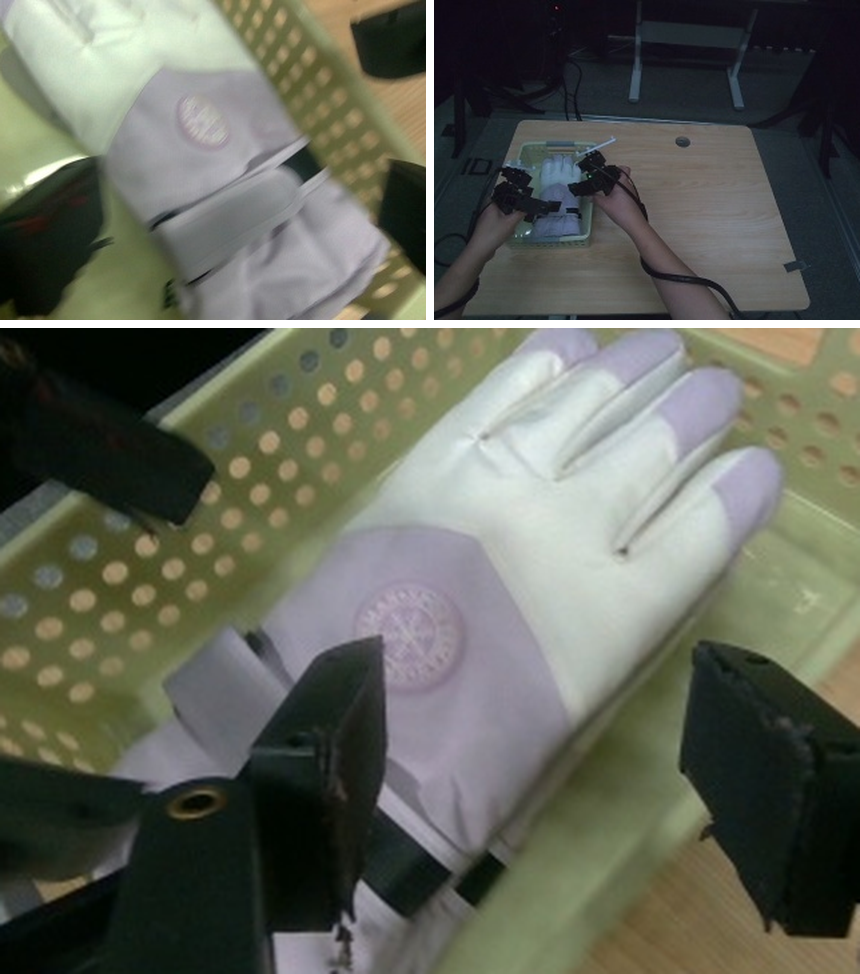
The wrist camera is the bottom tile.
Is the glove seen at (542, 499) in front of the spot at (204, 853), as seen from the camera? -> no
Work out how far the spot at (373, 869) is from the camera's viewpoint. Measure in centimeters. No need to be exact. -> 16 centimeters
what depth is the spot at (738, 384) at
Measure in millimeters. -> 199 millimeters
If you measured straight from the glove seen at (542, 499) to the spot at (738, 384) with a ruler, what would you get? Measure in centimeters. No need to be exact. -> 8 centimeters
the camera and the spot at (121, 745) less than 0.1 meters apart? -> no
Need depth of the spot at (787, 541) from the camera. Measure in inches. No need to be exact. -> 9 inches
